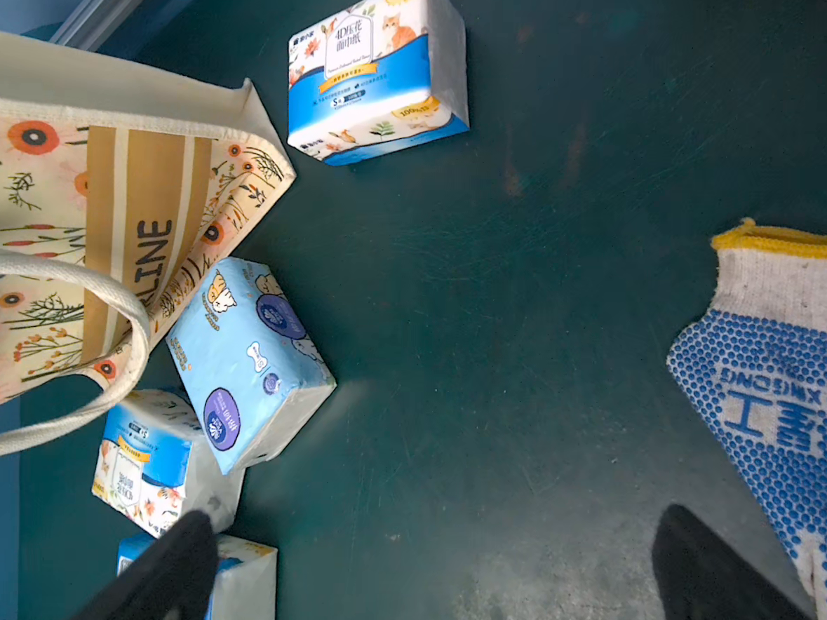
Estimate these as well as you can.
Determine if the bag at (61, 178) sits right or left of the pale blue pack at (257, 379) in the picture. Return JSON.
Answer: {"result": "left"}
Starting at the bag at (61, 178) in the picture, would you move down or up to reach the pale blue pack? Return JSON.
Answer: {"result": "down"}
